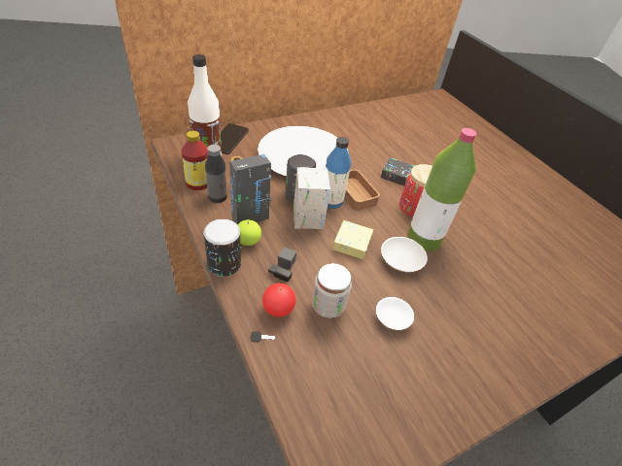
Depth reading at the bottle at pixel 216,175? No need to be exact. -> about 3 ft
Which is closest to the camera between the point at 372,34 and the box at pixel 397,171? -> the box at pixel 397,171
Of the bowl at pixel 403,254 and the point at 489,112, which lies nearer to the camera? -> the bowl at pixel 403,254
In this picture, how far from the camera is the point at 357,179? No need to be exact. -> about 4 ft
